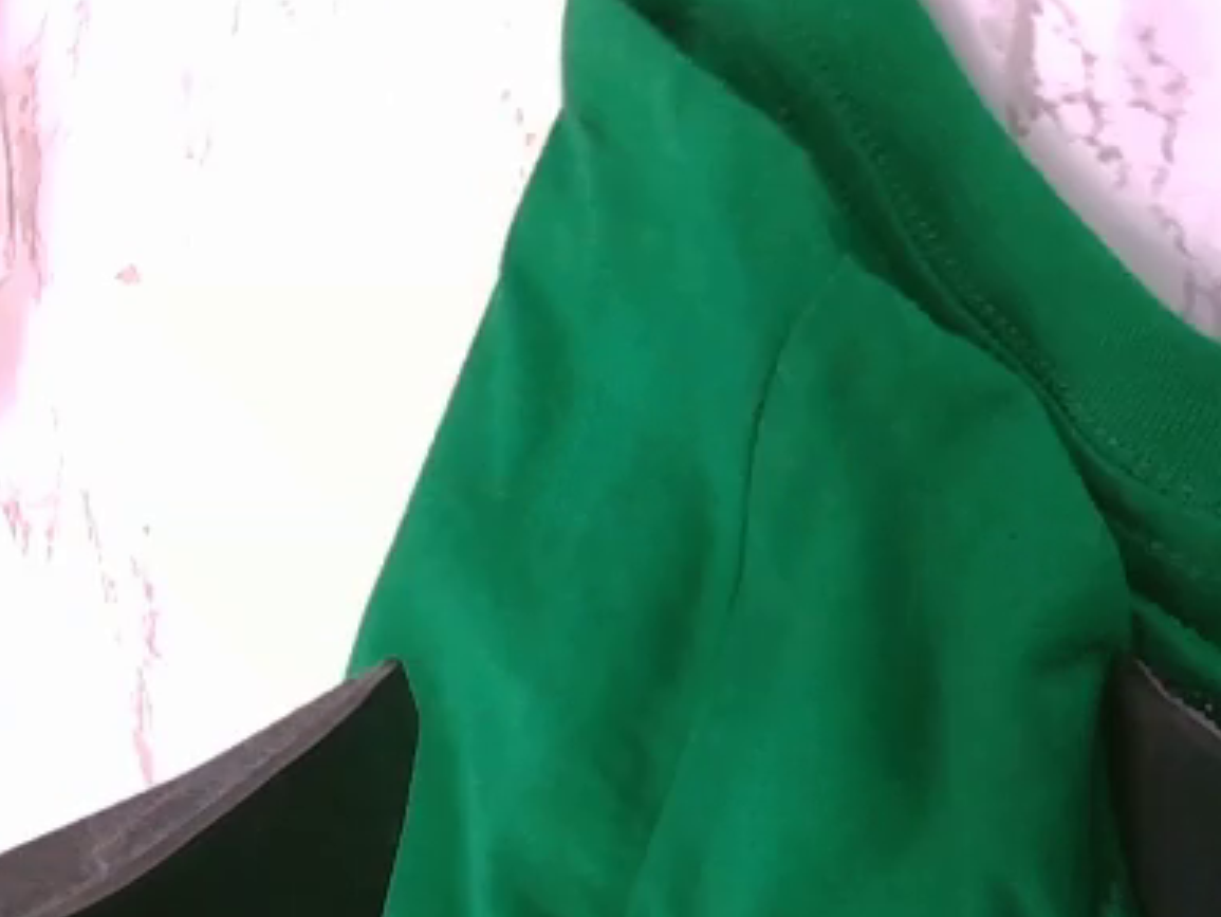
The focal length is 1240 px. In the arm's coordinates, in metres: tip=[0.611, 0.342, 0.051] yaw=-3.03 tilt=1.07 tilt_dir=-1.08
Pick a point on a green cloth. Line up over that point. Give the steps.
Green cloth: at (822, 477)
Spot straight below the gripper: (796, 699)
Offset right in the picture ≈ 0.004 m
Offset up in the picture ≈ 0.028 m
Picture right, in the arm's axes = (cos(yaw), sin(yaw)) = (cos(-3.03), sin(-3.03)) = (-0.994, -0.111)
Picture up, in the arm's axes = (-sin(yaw), cos(yaw)) = (0.111, -0.994)
Move = offset right * picture right + offset up * picture up = 0.004 * (-0.994, -0.111) + 0.028 * (0.111, -0.994) = (-0.001, -0.028) m
Goal = tip + move = (0.611, 0.342) + (-0.001, -0.028) = (0.610, 0.314) m
Length of the move = sqrt((-0.001)^2 + (-0.028)^2) = 0.028 m
Already lined up (within 0.02 m)? 0.028 >= 0.02, so no
